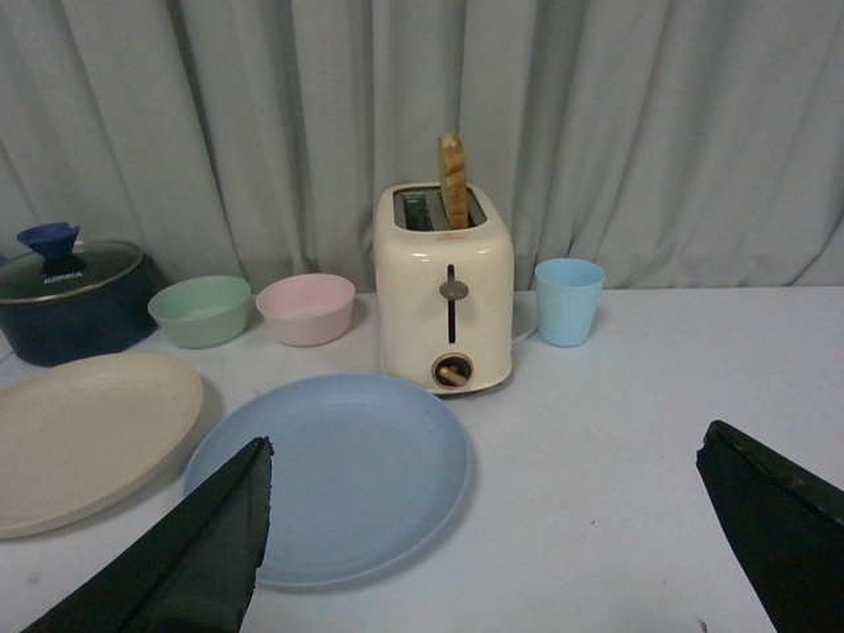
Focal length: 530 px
Input: Does the end effector need a leftward or rightward shift to align with the blue plate at (x=373, y=455)?
(A) right (B) left
Output: (B) left
Input: Estimate how much forward motion is left before the fingertips come level with the blue plate at (x=373, y=455).
(A) 260 mm (B) 150 mm (C) 86 mm
Output: (A) 260 mm
Input: Give me the depth of the toaster at (x=443, y=280).
(A) 454 mm (B) 244 mm
Output: (A) 454 mm
Input: What's the image-vertical offset of the blue plate at (x=373, y=455) from the gripper's line in the wrist camera?
(A) 258 mm up (B) 258 mm down
Output: (B) 258 mm down
